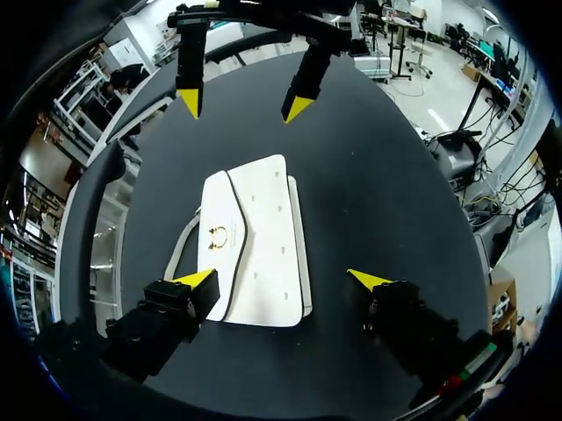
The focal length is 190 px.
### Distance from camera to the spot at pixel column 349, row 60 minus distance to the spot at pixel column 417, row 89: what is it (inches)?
-38.2

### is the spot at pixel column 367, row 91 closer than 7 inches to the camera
Nope

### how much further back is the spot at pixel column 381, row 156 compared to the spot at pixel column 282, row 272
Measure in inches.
3.5

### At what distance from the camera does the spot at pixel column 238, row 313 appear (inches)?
6.9

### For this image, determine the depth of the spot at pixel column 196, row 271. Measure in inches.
10.4

